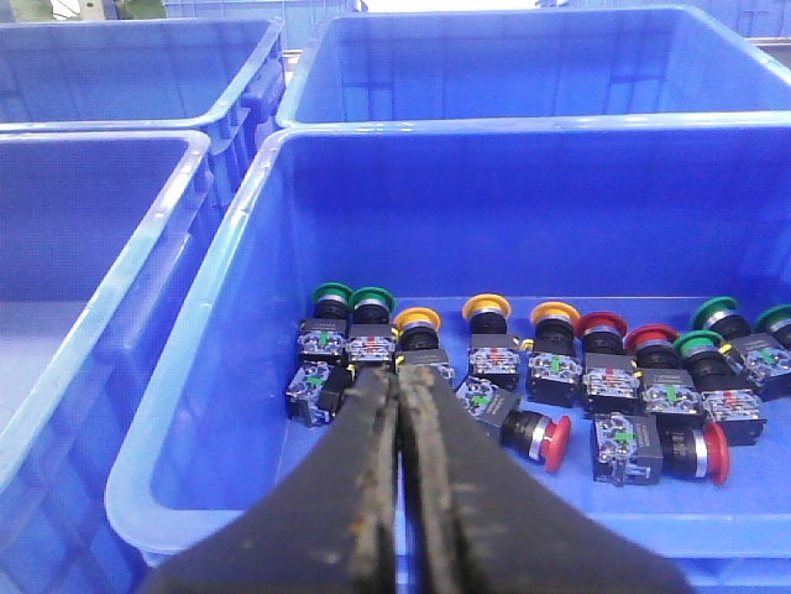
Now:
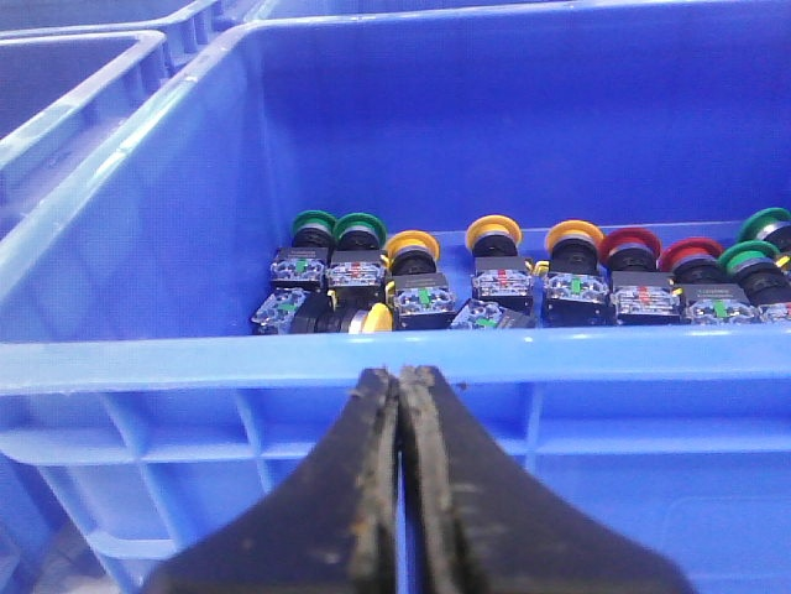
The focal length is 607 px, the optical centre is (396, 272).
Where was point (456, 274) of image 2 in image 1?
[454, 340]
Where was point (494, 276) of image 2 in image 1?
[488, 354]
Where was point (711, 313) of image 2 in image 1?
[663, 397]
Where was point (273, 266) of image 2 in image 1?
[300, 338]
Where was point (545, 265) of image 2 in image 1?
[530, 343]
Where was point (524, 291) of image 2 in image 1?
[512, 369]
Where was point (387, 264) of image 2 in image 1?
[397, 336]
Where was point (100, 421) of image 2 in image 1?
hidden
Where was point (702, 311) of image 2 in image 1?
[657, 394]
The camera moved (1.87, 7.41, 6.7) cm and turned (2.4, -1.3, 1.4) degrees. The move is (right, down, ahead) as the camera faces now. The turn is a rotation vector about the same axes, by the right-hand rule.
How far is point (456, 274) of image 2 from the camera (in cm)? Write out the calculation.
In image 1: (454, 340)
Lens distortion: small
Without the rotation = (454, 340) rotated by (-2.4, 1.3, -1.4) degrees = (470, 364)
Parallax in y = 364 - 274 = 90 px
Pixels from centre = 364 - 272 = 92 px
Depth = (focal length * move down - pixels from centre * move ahead) / parallax = (607 * 7.41 - 92 * 6.7) / 90 = (4497.87 - 616.4) / 90 = 3881.47 / 90 = 43.1 cm
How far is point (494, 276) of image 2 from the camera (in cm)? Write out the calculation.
In image 1: (488, 354)
Lens distortion: small
Without the rotation = (488, 354) rotated by (-2.4, 1.3, -1.4) degrees = (505, 378)
Parallax in y = 378 - 276 = 102 px
Pixels from centre = 378 - 272 = 106 px
Depth = (focal length * move down - pixels from centre * move ahead) / parallax = (607 * 7.41 - 106 * 6.7) / 102 = (4497.87 - 710.2) / 102 = 3787.67 / 102 = 37.1 cm
